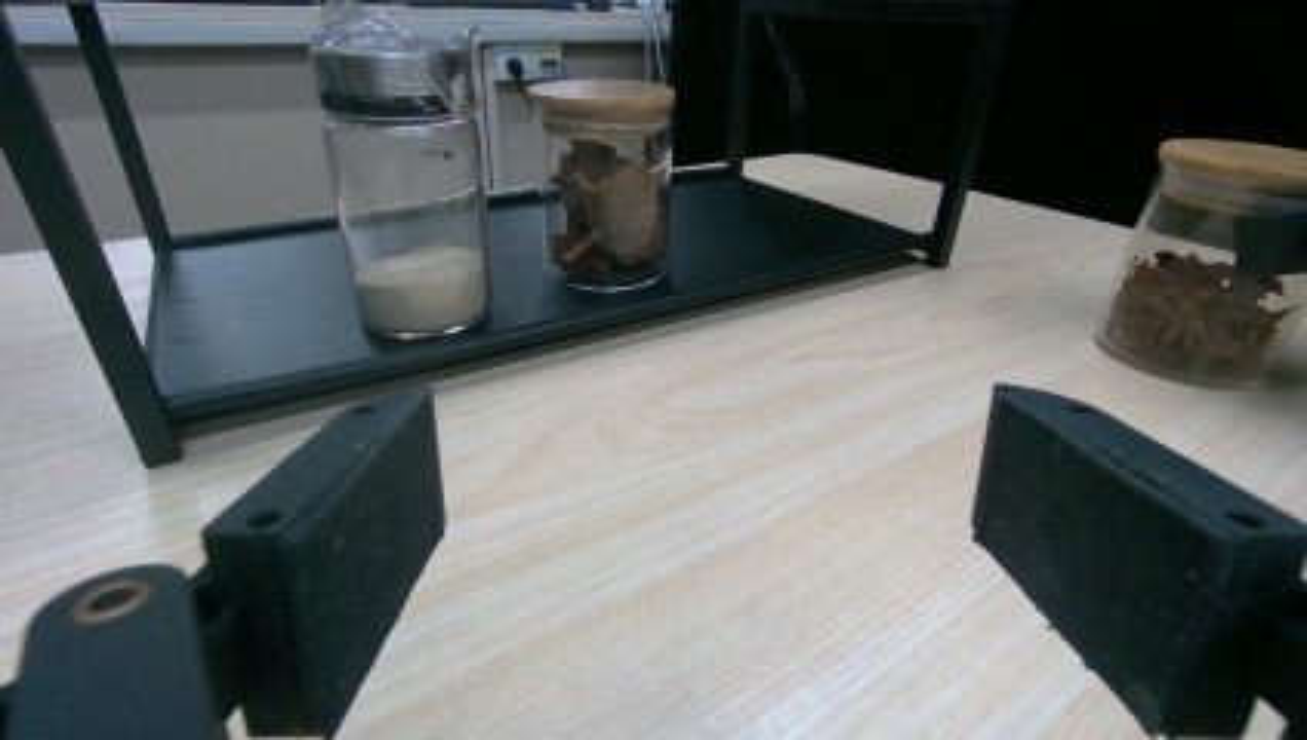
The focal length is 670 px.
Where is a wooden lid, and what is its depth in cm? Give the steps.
Location: (577, 100)
Opposite edges: (531, 100), (673, 100)
Span in the image = 673 - 531 = 142 px
Real span ≈ 6.2 cm
Depth = focal length * real span / span in the image = 670 * 6.2 / 142 = 29.3 cm
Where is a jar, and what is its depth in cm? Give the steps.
Location: (1200, 319)
Opposite edges: (1180, 376), (1261, 146)
Span in the image = sqrt((1261 - 1180)^2 + (376 - 146)^2) = 244 px
Real span ≈ 9.4 cm
Depth = focal length * real span / span in the image = 670 * 9.4 / 244 = 25.8 cm
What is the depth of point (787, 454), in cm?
22.7
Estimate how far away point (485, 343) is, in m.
0.264
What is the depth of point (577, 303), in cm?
31.2
